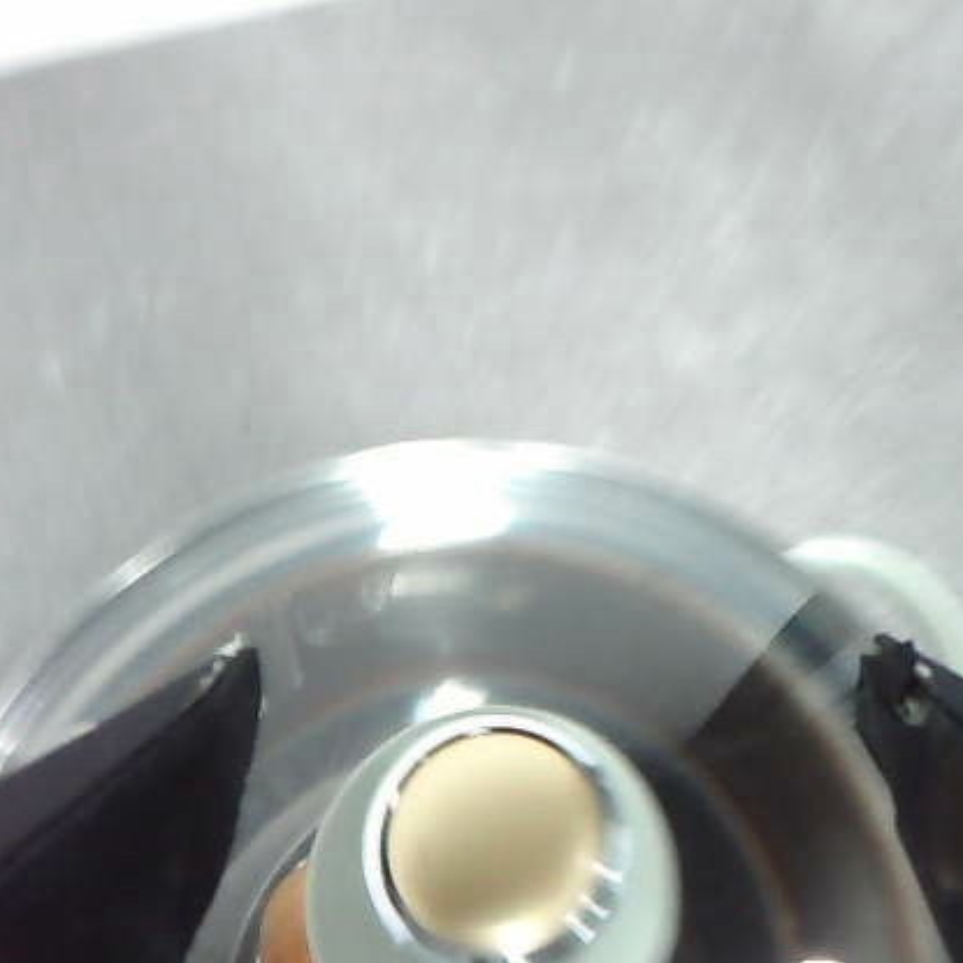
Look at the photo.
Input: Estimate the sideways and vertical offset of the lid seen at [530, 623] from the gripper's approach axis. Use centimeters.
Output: left by 1 cm, then down by 8 cm
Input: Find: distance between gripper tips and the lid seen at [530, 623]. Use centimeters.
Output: 17 cm
